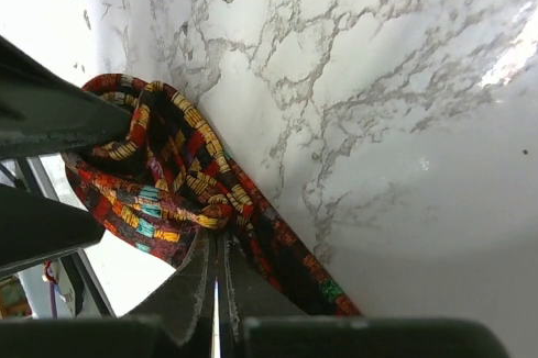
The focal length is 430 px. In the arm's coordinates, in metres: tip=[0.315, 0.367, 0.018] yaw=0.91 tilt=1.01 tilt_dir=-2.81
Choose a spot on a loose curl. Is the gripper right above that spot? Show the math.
Loose curl: pixel (155, 190)
Spot straight below the gripper: (241, 231)
Gap right in the picture ~ -0.012 m
Gap up in the picture ~ 0.019 m
Picture right, in the arm's axes = (cos(yaw), sin(yaw)) = (cos(0.91), sin(0.91)) = (0.614, 0.790)
Picture up, in the arm's axes = (-sin(yaw), cos(yaw)) = (-0.790, 0.614)
Move = gap right * picture right + gap up * picture up = -0.012 * (0.614, 0.790) + 0.019 * (-0.790, 0.614) = (-0.022, 0.002) m
Target = tip + move = (0.315, 0.367) + (-0.022, 0.002) = (0.293, 0.369) m
Length of the move = sqrt((-0.022)**2 + 0.002**2) = 0.022 m
Lined up (within 0.02 m)? 0.022 >= 0.02, so no
